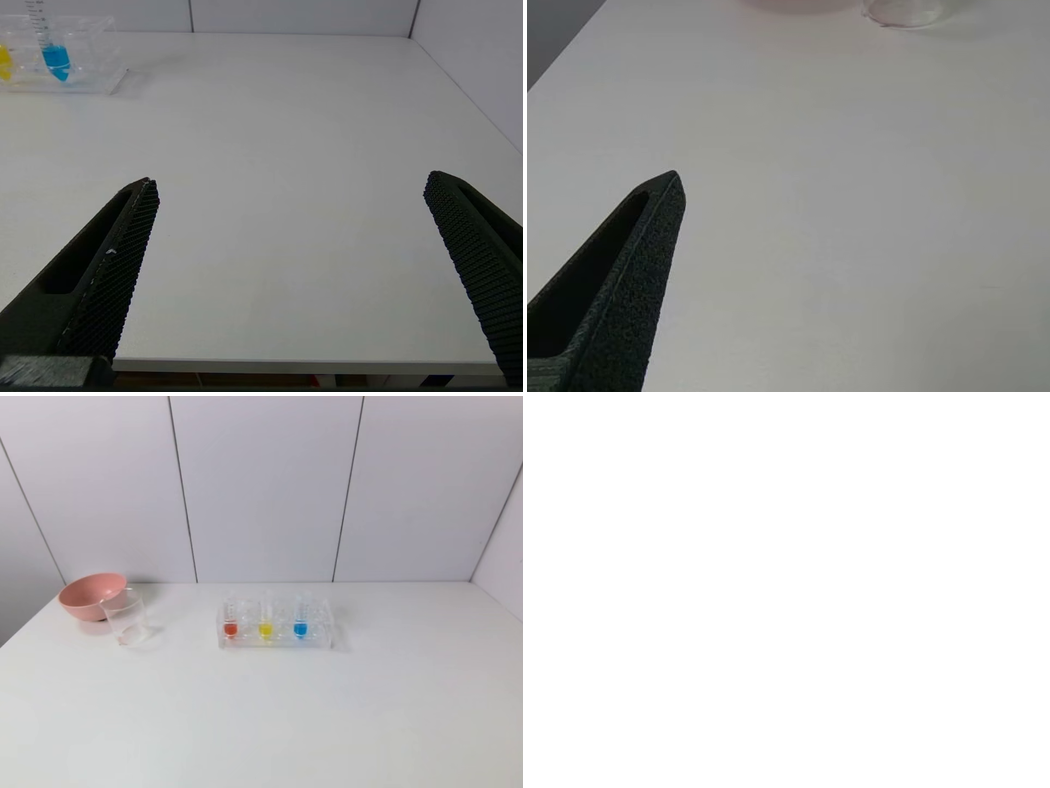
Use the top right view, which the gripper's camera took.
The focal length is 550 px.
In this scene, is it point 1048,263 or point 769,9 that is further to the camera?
point 769,9

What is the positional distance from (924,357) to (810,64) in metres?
0.26

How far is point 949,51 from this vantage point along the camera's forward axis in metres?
0.42

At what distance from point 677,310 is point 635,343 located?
184mm

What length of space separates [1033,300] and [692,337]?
0.529 feet

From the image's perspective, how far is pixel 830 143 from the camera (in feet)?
1.16

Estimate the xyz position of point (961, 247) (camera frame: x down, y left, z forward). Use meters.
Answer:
(0.027, -0.090, 0.276)

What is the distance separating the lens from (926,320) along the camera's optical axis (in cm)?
24.8

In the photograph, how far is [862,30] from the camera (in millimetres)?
459

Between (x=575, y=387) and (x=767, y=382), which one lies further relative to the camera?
(x=767, y=382)

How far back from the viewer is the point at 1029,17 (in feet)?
1.45

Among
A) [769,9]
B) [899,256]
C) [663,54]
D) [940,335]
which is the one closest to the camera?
[940,335]

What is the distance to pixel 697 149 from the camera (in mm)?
367

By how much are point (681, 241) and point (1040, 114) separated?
24.1 centimetres

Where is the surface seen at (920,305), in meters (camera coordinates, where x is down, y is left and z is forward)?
(0.052, -0.063, 0.255)

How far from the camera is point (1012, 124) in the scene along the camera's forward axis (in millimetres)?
343

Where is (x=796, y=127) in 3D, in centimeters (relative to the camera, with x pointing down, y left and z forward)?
(-4.6, -0.7, 37.0)

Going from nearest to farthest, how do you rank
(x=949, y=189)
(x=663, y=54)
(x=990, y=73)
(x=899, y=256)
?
(x=899, y=256), (x=949, y=189), (x=990, y=73), (x=663, y=54)

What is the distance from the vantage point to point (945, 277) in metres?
0.26

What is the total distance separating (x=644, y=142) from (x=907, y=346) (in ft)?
0.75

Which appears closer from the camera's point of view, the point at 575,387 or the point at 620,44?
the point at 575,387

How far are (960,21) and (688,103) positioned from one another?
0.768 ft

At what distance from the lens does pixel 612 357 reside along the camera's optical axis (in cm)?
8.7
